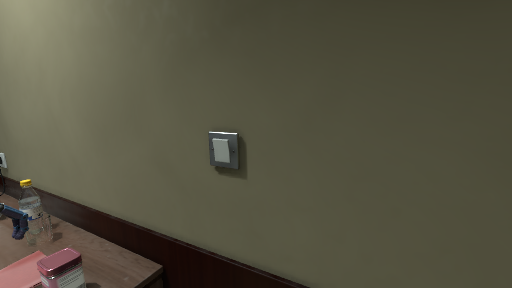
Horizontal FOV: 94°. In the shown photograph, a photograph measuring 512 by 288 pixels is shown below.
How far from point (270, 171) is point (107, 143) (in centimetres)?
61.9

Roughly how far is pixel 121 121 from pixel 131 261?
17.90 inches

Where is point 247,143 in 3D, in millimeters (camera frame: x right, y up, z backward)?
(-19, 1, -552)

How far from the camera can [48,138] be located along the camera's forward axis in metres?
1.042

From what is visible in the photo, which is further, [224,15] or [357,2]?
[224,15]

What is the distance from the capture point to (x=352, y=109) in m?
0.432

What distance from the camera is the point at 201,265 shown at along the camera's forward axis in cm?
67.8

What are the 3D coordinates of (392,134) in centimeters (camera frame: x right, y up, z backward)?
(23.0, 1.6, -40.8)

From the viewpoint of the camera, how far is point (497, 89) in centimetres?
33.6

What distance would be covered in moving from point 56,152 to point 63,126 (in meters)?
0.152

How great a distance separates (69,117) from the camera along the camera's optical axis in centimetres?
92.4

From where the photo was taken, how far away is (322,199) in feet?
1.600

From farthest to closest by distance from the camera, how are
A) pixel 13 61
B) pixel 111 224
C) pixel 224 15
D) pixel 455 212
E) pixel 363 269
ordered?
pixel 13 61 → pixel 111 224 → pixel 224 15 → pixel 363 269 → pixel 455 212

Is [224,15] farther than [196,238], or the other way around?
[196,238]

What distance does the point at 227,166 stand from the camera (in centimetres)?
57.7

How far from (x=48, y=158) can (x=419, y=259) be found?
138.2cm

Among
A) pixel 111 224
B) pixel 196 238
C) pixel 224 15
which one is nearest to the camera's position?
pixel 224 15

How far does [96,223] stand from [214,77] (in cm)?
78.6

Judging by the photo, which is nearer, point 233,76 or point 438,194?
point 438,194

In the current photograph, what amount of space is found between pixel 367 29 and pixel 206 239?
62.0 cm

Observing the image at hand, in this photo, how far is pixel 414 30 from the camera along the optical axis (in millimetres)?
370

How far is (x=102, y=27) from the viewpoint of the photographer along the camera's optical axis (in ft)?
2.410

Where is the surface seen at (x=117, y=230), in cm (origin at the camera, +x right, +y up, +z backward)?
(-49.6, -31.0, -86.6)
